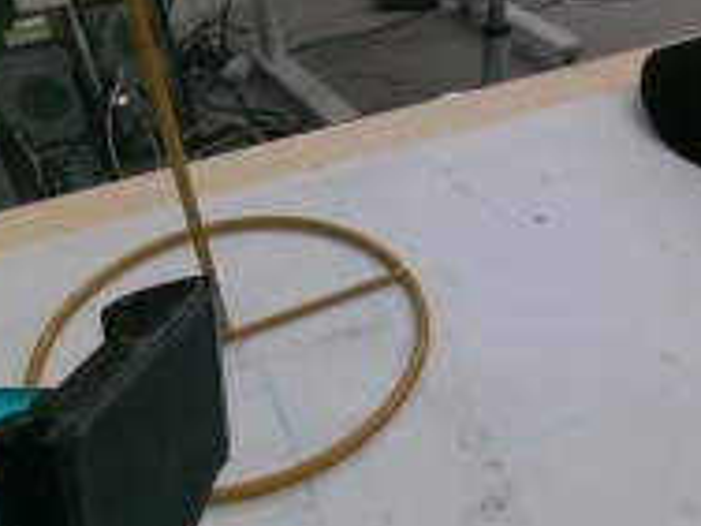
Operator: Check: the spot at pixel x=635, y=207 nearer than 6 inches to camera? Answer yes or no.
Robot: no
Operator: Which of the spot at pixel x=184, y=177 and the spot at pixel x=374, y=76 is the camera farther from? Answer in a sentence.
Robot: That's the spot at pixel x=374, y=76.
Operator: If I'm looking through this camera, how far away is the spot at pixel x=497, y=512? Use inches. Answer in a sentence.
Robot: Its depth is about 10.2 inches.
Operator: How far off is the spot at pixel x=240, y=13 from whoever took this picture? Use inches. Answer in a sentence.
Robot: It's 84.5 inches away.
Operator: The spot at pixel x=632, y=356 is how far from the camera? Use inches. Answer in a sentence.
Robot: Its depth is about 12.0 inches.
